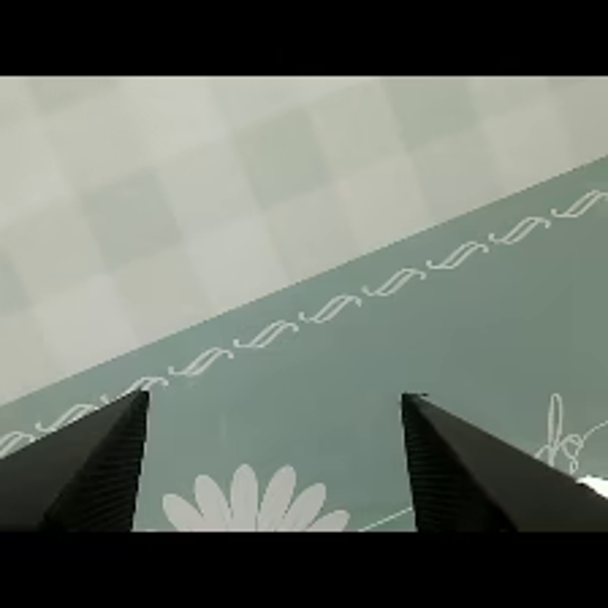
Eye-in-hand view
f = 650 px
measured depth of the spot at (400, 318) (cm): 32.6
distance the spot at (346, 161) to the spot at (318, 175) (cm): 1.5
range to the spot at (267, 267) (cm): 31.6
